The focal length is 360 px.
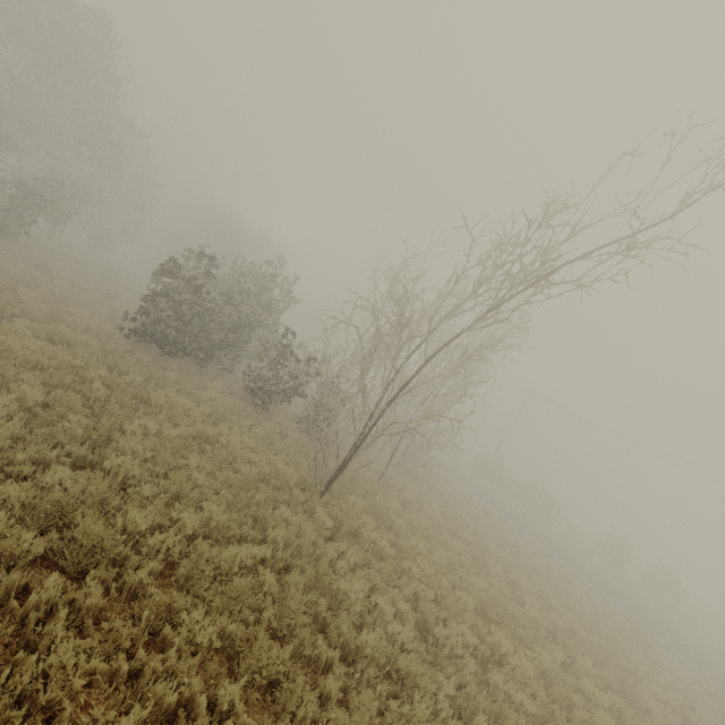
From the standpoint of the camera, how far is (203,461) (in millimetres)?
8430

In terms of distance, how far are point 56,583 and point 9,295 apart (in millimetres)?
12125

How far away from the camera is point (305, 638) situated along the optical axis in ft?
17.1

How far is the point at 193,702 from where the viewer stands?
3756 millimetres

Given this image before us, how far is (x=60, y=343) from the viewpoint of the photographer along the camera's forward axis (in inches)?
440

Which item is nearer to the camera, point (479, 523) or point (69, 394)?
point (69, 394)

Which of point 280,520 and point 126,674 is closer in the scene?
point 126,674

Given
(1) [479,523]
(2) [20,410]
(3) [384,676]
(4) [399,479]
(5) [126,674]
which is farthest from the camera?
(1) [479,523]

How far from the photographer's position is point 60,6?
22.8m

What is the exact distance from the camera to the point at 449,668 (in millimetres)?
6383

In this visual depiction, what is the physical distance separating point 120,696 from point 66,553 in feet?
5.89

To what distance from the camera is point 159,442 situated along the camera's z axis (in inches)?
347

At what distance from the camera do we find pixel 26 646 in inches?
139

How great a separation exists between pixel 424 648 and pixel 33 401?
852 cm

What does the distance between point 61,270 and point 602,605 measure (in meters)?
33.9

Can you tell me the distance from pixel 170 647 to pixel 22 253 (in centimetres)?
2308

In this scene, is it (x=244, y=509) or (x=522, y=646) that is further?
(x=522, y=646)

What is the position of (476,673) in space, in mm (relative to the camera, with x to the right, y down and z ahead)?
(2266, 6189, 7215)

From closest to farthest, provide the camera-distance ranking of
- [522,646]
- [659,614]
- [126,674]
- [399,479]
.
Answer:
[126,674], [522,646], [399,479], [659,614]

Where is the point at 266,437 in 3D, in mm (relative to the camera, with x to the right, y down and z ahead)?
(-3524, 2773, 13344)
